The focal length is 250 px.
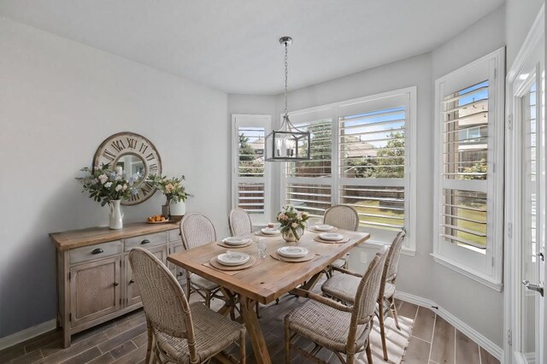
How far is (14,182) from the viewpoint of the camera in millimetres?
2295

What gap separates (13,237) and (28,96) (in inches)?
50.9

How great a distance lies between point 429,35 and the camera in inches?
99.1

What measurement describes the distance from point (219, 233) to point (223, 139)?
1.54m

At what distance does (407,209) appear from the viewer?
3.03 metres

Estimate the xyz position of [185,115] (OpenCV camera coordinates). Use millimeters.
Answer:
(-1269, -959, 3682)

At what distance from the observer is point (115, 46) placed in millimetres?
2730

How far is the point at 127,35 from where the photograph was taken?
2508mm

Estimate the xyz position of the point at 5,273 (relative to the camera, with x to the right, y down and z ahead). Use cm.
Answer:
(-239, 81, 226)

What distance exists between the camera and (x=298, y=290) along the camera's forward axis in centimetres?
194

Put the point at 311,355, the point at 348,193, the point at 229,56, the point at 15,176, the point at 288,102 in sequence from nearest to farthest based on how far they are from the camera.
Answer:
the point at 311,355 < the point at 15,176 < the point at 229,56 < the point at 348,193 < the point at 288,102

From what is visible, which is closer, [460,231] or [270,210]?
[460,231]

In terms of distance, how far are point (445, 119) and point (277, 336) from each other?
9.01 feet

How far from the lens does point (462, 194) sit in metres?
2.47

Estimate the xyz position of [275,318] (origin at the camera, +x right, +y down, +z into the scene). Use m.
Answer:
(0.02, 1.44, 2.68)

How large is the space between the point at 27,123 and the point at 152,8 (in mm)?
1583

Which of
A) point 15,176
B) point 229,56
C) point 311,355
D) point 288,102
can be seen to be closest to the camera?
point 311,355

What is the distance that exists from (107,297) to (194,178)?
6.01ft

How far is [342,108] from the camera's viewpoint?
3584mm

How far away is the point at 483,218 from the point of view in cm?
227

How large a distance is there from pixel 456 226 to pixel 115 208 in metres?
3.53

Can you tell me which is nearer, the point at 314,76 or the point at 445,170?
the point at 445,170

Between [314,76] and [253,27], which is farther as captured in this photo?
[314,76]
